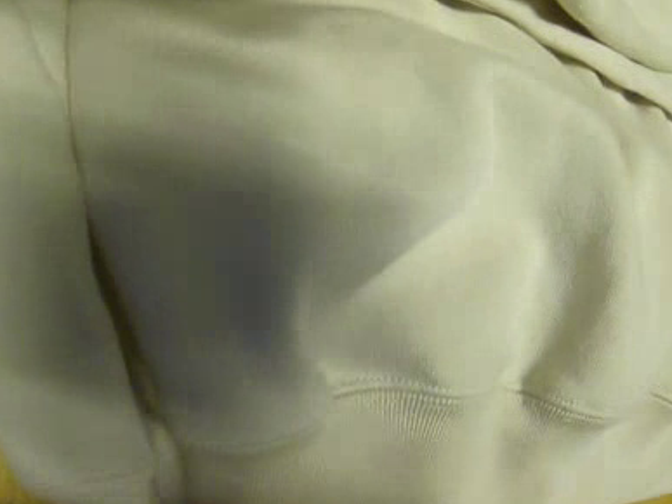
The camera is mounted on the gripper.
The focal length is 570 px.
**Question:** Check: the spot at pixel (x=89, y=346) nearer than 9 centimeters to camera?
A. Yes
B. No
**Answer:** B

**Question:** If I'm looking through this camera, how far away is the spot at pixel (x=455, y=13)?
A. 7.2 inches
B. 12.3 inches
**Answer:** A

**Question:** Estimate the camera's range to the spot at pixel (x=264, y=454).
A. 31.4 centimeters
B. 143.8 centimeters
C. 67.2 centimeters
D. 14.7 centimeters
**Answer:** D

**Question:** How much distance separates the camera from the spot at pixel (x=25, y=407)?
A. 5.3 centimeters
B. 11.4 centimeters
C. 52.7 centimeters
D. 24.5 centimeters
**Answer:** B

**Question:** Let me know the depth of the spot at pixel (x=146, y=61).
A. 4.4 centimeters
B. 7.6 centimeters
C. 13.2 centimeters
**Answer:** C

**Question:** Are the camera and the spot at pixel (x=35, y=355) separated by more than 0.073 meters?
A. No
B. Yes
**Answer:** B

